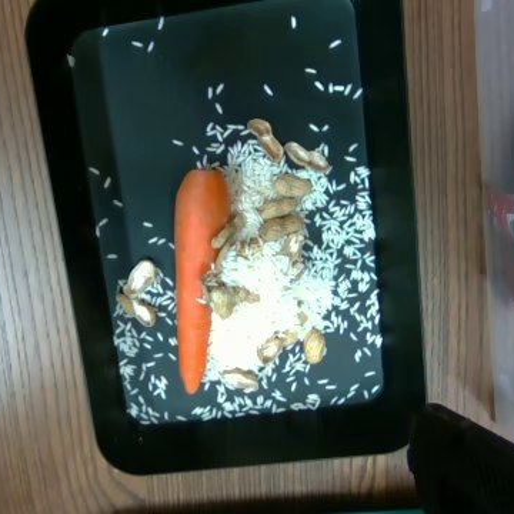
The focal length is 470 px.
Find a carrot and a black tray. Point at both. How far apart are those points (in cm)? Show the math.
Carrot: at (204, 197), depth ≈ 25.4 cm
Black tray: at (350, 429), depth ≈ 29.0 cm
Gap across the image ≈ 16.8 cm
Depth gap = 29.0 - 25.4 = 3.6 cm
Total distance = √(gap across the image² + depth gap²) = √(16.8² + 3.6²) = 17.2 cm
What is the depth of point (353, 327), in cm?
28.7
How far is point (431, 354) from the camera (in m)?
0.289
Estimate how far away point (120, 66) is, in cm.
27.0
